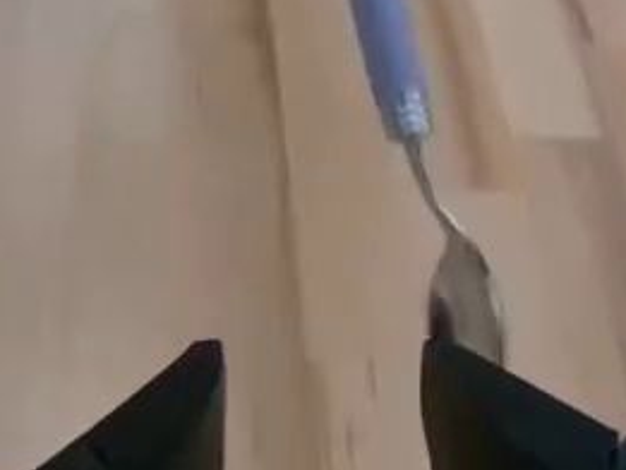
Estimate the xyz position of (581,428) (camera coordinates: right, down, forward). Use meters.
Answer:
(0.027, 0.019, 0.080)

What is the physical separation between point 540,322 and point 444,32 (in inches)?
5.23

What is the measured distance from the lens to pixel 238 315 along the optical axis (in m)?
0.257

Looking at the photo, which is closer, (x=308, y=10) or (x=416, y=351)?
(x=416, y=351)

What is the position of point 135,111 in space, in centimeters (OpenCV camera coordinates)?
(-6.6, -4.6, 28.6)

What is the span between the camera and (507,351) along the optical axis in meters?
0.272

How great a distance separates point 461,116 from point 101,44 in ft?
0.477

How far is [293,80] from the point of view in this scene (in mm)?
308

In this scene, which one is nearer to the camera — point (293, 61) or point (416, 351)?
point (416, 351)

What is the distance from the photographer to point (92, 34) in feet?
0.980

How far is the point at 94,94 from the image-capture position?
28.6 centimetres

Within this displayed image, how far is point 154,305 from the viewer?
9.94 inches

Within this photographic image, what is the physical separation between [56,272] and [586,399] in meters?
0.183

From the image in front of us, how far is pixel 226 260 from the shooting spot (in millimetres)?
266

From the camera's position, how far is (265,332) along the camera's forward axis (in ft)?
0.841

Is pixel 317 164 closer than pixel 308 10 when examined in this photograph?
Yes

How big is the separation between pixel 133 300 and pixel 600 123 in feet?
0.680

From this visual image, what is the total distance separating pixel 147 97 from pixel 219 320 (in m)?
0.093

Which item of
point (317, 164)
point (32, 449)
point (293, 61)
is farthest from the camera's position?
point (293, 61)

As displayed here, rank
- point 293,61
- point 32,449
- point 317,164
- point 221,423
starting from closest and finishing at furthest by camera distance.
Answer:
1. point 221,423
2. point 32,449
3. point 317,164
4. point 293,61

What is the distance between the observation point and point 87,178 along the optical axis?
26.9 centimetres

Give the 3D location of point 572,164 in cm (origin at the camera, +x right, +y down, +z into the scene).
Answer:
(10.3, -2.8, 31.8)
